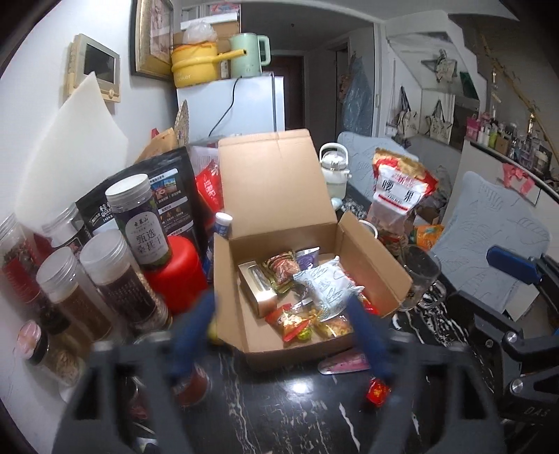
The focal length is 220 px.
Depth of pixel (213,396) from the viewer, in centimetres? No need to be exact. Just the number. 24
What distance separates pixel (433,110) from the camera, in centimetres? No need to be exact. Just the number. 163
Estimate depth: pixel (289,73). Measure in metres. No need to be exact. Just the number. 2.96
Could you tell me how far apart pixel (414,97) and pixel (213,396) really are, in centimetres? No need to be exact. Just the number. 259
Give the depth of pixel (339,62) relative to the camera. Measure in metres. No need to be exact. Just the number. 2.20
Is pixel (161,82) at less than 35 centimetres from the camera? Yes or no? No.
